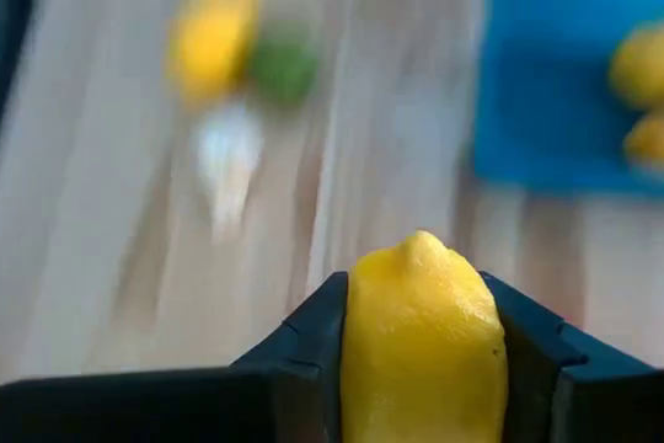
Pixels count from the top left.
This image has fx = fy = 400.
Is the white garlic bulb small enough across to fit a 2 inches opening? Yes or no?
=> Yes
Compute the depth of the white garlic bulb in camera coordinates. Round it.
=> 9 inches
